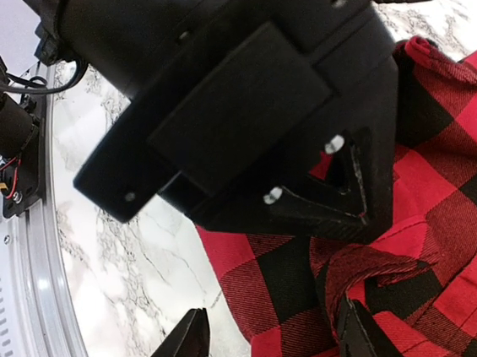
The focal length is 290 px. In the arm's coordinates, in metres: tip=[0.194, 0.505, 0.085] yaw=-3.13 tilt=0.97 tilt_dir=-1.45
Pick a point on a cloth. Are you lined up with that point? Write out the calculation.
Cloth: pixel (449, 282)
Spot straight below the gripper: (280, 322)
Gap right in the image ~ 0.090 m
Gap up in the image ~ 0.009 m
Image right, in the arm's axes = (cos(yaw), sin(yaw)) = (cos(-3.13), sin(-3.13)) = (-1.000, -0.012)
Image up, in the arm's axes = (-sin(yaw), cos(yaw)) = (0.012, -1.000)
Move = gap right * image right + gap up * image up = 0.090 * (-1.000, -0.012) + 0.009 * (0.012, -1.000) = (-0.090, -0.010) m
Target = tip + move = (0.194, 0.505) + (-0.090, -0.010) = (0.104, 0.495) m
Distance to move = sqrt((-0.090)**2 + (-0.010)**2) = 0.091 m
Lined up (within 0.02 m)? 0.091 >= 0.02, so no
